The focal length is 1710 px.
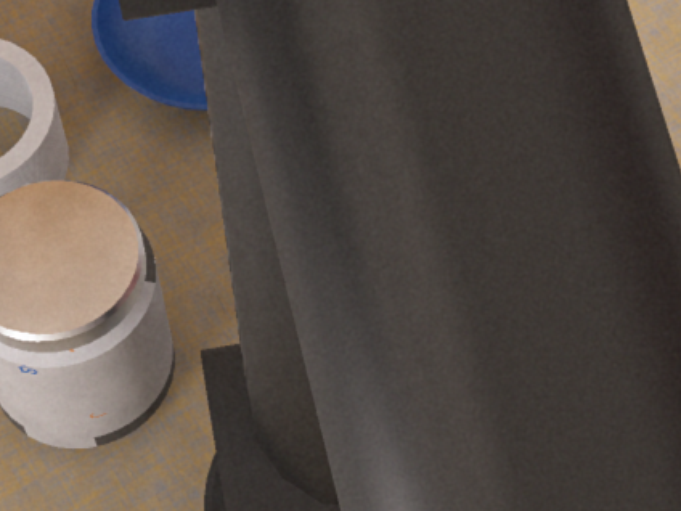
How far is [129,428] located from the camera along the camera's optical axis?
817mm

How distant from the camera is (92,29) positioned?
92.0 cm

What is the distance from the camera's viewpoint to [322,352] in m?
0.295

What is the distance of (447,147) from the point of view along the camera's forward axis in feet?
0.919

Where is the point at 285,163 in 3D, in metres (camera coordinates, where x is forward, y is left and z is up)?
(0.299, 0.010, 0.016)

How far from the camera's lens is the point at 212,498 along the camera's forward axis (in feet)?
2.534

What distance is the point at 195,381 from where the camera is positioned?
842mm

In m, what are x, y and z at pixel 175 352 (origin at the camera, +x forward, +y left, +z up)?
(0.850, 0.082, -0.048)

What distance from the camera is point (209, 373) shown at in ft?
2.277

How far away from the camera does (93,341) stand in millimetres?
746

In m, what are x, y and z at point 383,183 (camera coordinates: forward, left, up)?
(0.283, -0.007, 0.012)

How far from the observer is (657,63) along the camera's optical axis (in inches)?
36.87
